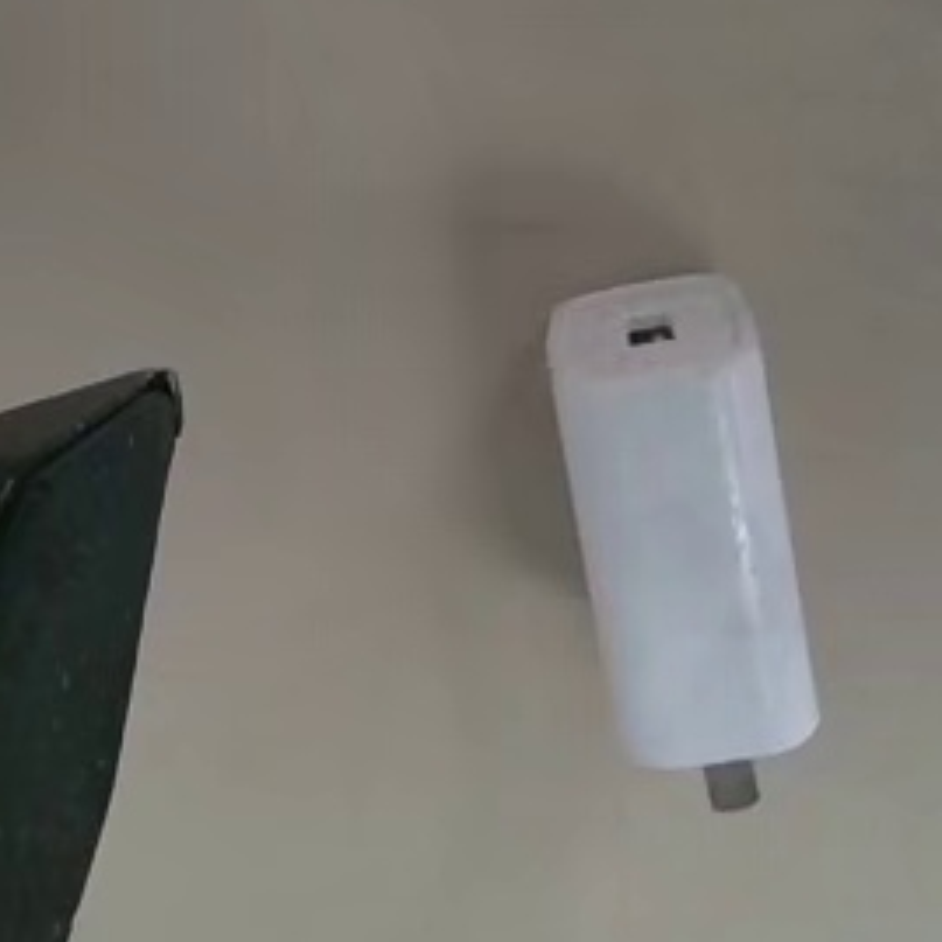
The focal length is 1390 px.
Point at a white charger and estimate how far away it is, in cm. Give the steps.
Location: (681, 562)
Edge pixels: (583, 563), (790, 528)
Span in the image = sqrt((790 - 583)**2 + (563 - 528)**2) = 210 px
Physical span ~ 2.2 cm
Distance from the camera = focal length * physical span / span in the image = 1390 * 2.2 / 210 = 14.6 cm
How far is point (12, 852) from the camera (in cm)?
6.9
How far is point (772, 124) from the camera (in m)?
0.159
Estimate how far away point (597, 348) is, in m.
0.143
